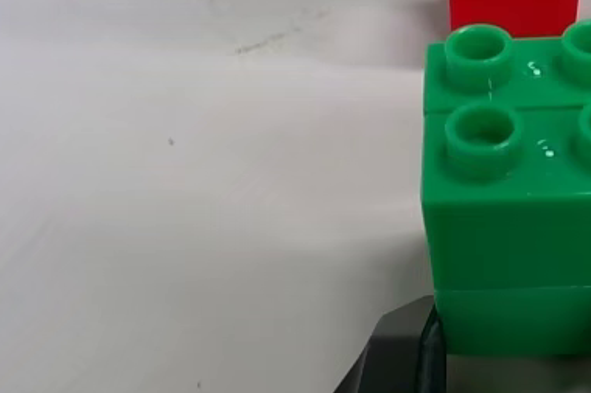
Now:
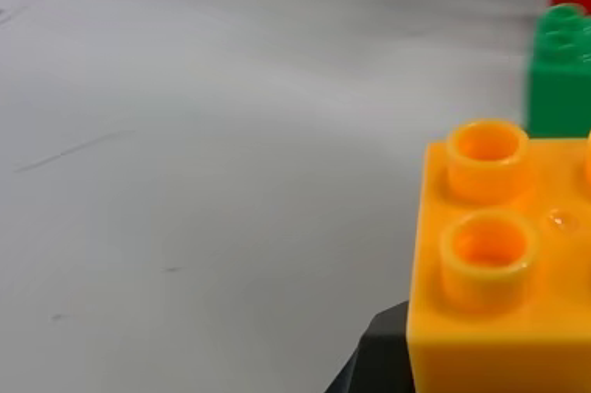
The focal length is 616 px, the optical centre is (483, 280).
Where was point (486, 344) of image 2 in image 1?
moved
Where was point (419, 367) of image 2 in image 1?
on the gripper
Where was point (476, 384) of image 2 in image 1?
moved
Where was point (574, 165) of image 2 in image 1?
moved
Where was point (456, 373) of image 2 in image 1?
moved
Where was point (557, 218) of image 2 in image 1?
moved
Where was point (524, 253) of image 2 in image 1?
moved
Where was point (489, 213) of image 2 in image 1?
moved
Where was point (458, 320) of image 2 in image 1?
moved
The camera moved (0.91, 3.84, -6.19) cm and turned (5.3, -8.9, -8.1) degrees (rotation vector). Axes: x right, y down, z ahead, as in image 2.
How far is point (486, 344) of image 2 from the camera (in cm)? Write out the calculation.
Match in image 1: it moved, so can't triangulate
Depth by eye ≈ 6.2 cm
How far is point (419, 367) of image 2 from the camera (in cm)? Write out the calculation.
Match in image 1: it moves with the camera, so can't triangulate
Depth by eye ≈ 6.4 cm
